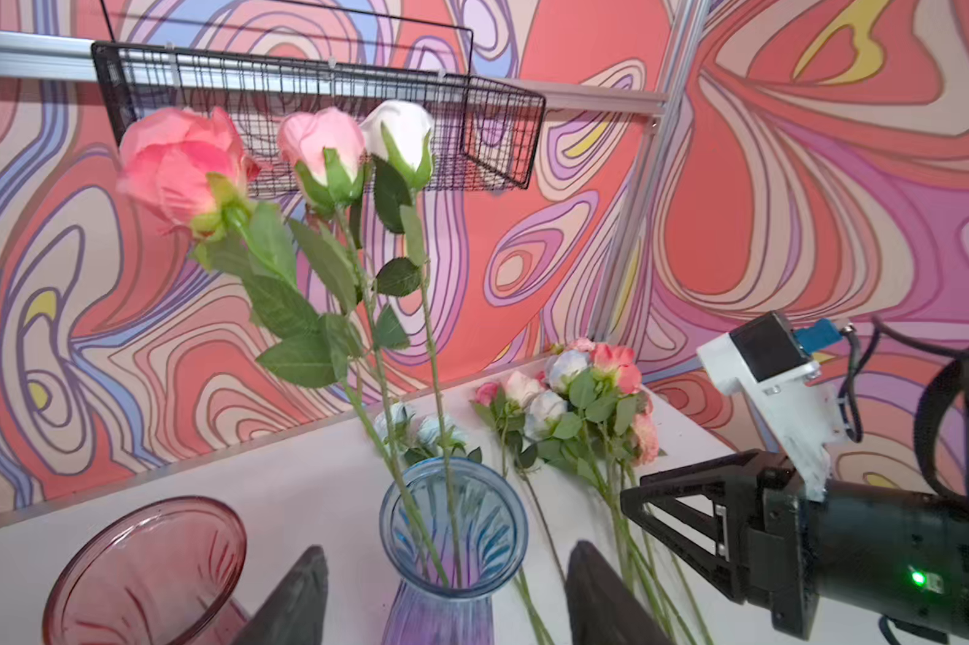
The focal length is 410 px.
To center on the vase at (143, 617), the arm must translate left.
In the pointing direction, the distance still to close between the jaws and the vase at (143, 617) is 10.4 cm.
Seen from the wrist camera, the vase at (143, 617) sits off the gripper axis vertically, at 18.5 cm down.
